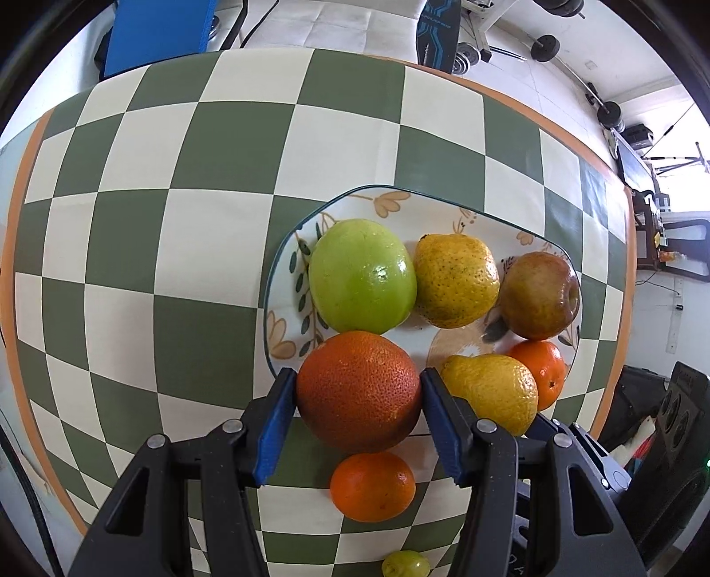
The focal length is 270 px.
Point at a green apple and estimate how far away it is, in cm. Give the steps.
Location: (360, 271)
Opposite edges: (308, 276), (415, 276)
Apparent span = 415 - 308 = 107 px
Real span ~ 5.1 cm
Depth = focal length * real span / apparent span = 270 * 5.1 / 107 = 12.9 cm
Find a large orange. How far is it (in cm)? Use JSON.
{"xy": [373, 488], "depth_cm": 14.9}
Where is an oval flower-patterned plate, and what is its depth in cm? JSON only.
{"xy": [294, 327], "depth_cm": 15.5}
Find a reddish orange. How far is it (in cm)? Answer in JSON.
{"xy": [541, 357], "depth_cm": 16.2}
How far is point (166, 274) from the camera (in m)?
0.150
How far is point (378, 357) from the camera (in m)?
0.097
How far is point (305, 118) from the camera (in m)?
0.158
